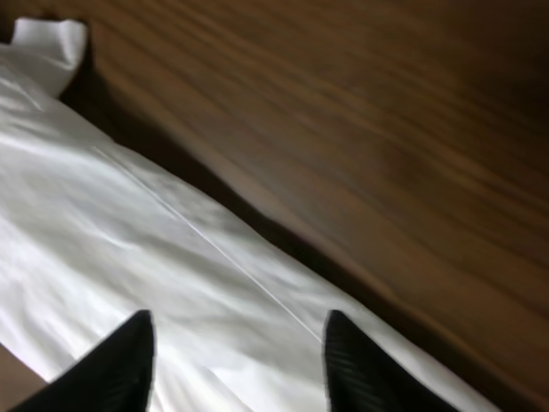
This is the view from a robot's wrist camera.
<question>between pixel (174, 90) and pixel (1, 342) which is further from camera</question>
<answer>Pixel (1, 342).</answer>
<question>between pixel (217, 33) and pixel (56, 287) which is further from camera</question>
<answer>Pixel (56, 287).</answer>
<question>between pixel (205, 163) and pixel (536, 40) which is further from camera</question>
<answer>Pixel (205, 163).</answer>
